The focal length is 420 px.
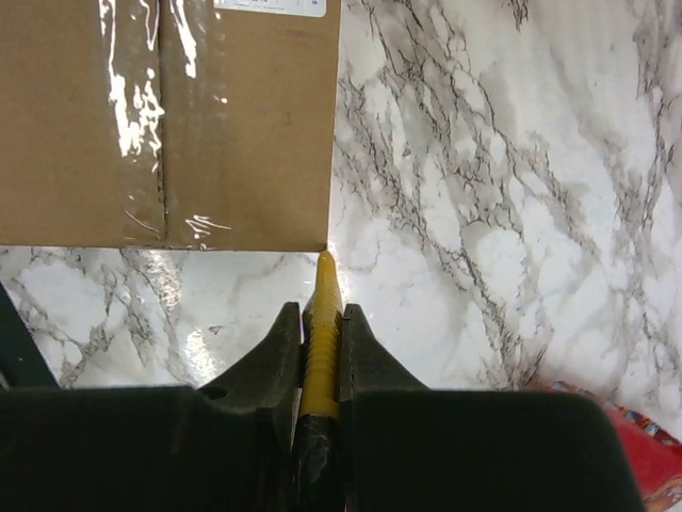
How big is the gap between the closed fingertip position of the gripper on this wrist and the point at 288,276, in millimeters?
152

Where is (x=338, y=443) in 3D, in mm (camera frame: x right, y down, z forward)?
(-1, 37, 83)

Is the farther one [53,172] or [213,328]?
[213,328]

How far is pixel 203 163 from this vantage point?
17.6cm

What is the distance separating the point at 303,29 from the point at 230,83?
0.125 feet

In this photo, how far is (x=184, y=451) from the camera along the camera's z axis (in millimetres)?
39

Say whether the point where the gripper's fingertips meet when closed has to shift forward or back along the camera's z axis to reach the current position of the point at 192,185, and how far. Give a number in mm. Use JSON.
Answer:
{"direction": "forward", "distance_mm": 28}

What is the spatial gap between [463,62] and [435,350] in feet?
0.715

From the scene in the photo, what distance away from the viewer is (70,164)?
0.166 metres

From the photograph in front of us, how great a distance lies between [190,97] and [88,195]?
58 millimetres

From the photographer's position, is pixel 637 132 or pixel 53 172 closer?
pixel 53 172

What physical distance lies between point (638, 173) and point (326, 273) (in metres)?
0.322

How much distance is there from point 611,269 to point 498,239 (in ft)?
0.397

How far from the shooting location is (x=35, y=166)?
16.3cm

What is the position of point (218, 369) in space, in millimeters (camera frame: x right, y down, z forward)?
(-90, 81, 302)

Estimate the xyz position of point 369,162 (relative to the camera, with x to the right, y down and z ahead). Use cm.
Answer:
(1.8, -6.6, 29.1)

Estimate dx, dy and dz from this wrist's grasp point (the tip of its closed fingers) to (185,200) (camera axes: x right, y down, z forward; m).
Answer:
(-0.061, -0.045, 0.029)

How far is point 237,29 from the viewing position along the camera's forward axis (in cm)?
16.8

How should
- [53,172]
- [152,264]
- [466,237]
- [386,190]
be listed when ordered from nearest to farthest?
[53,172] → [152,264] → [386,190] → [466,237]

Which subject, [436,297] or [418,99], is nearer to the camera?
[418,99]

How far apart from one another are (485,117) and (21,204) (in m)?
0.282

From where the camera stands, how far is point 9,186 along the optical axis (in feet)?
0.535

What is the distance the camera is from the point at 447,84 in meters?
0.291

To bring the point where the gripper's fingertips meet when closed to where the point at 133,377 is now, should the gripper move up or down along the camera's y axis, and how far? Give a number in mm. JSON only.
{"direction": "down", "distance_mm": 63}

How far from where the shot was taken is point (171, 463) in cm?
3.6

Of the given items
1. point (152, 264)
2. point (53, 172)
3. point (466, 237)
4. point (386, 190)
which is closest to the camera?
point (53, 172)

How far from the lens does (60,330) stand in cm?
27.1
